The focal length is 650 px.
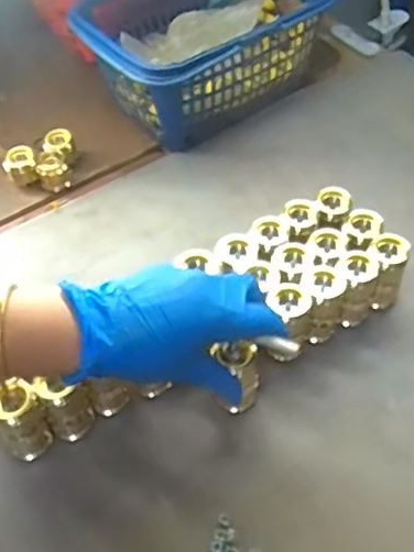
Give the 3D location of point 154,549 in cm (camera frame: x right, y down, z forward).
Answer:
(-3.4, 18.0, 42.4)

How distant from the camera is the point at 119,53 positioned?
60.2 centimetres

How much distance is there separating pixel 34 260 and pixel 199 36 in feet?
0.960

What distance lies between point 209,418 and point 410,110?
418 millimetres

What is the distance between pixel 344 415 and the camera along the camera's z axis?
0.485 meters

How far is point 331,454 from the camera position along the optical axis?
0.463 metres

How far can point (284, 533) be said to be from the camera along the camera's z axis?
42.6 cm

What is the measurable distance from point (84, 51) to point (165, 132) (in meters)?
0.217

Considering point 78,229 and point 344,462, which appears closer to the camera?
point 344,462

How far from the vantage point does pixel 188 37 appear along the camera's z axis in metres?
0.688

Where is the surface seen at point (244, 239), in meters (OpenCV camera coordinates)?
(0.031, -0.030, 0.526)

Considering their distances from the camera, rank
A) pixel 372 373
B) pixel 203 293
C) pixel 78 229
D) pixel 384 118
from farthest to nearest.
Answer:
pixel 384 118 > pixel 78 229 > pixel 372 373 > pixel 203 293

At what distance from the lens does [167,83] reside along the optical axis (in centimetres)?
59.9

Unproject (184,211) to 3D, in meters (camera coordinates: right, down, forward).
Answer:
(-0.022, -0.062, 0.635)

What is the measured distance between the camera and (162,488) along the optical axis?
17.82 inches

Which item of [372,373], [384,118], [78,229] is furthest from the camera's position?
[384,118]

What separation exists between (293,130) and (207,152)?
93 millimetres

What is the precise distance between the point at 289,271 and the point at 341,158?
196 mm

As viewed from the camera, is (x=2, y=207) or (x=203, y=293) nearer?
(x=203, y=293)

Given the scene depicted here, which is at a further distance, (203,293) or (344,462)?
(344,462)

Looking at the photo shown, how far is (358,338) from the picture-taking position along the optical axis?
530 mm

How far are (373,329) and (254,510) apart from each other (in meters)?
0.185

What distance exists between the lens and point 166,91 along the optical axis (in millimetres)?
608
